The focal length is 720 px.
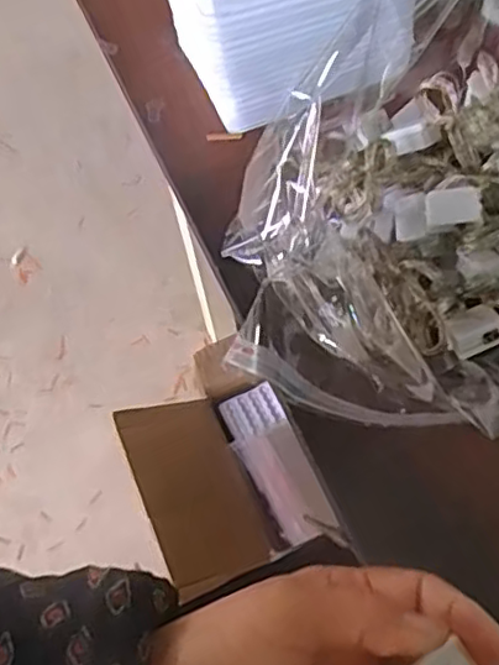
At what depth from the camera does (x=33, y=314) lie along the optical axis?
1.242 metres

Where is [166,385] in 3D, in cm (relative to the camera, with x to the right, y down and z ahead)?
(-13.0, 8.2, 116.7)

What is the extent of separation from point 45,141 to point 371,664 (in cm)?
130.7

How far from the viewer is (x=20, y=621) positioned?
0.952ft

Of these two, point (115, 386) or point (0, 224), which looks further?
point (0, 224)

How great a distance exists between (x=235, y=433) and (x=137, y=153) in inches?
25.78

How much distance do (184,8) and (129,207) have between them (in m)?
0.869

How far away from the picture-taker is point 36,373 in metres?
1.192

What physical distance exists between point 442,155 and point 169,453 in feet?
1.936

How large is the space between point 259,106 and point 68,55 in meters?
1.185

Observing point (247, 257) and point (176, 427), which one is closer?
point (247, 257)

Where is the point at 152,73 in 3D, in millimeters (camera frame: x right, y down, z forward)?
(-65, -175, 486)

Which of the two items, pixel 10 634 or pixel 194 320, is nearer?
pixel 10 634

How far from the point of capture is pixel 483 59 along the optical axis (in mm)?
360

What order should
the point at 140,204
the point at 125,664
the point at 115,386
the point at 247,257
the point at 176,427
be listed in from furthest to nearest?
the point at 140,204, the point at 115,386, the point at 176,427, the point at 247,257, the point at 125,664

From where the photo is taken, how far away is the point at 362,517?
36.2 cm

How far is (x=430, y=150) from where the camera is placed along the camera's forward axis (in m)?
0.367

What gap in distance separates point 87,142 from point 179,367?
49.5 cm

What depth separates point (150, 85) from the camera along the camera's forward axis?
0.481 meters

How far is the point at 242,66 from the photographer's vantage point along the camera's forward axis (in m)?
0.410

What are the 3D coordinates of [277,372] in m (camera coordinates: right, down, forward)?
(0.013, 0.018, 0.324)

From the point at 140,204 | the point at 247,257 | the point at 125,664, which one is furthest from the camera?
the point at 140,204

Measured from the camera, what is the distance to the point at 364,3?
1.327 feet
